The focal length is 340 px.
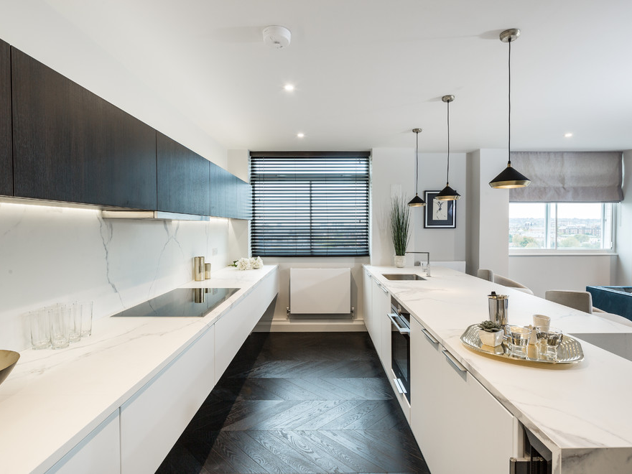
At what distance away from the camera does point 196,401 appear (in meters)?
1.76

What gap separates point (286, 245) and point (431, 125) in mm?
2460

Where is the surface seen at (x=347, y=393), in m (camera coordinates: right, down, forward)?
(0.27, 1.33, 2.85)

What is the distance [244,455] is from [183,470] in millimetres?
348

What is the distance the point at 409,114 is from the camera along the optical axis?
3.16m

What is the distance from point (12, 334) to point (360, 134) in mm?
3390

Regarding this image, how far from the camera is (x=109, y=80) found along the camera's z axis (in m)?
2.08

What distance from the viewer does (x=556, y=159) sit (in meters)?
4.69

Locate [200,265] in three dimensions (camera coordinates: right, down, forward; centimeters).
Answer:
(-112, 27, 331)

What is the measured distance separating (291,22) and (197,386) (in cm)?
195

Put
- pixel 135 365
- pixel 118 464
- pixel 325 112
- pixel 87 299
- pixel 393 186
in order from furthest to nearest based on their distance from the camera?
1. pixel 393 186
2. pixel 325 112
3. pixel 87 299
4. pixel 135 365
5. pixel 118 464

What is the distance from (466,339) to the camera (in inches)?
55.2

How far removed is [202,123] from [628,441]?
368 centimetres

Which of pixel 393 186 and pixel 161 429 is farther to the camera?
pixel 393 186

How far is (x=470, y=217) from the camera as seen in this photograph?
4847mm

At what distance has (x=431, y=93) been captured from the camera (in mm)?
2646

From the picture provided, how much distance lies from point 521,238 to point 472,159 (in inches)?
55.4

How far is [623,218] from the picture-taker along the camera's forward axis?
4.68 metres

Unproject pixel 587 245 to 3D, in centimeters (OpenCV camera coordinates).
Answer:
(404, 13, 490)

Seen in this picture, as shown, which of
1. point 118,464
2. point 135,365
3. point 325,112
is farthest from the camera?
point 325,112

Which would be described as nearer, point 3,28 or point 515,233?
point 3,28

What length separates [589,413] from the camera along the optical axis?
86 cm

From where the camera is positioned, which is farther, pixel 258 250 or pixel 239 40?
pixel 258 250
